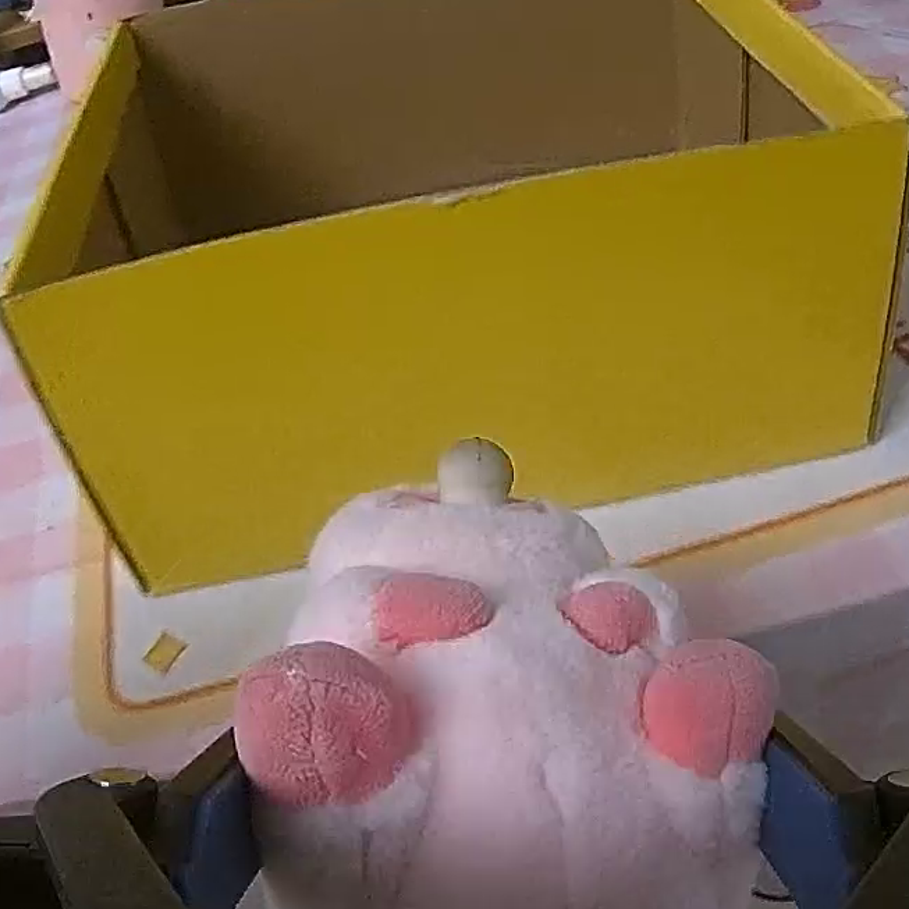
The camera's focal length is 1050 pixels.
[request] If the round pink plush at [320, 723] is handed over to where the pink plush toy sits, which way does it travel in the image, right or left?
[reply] right
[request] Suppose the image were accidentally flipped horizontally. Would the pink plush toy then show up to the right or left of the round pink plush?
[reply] left
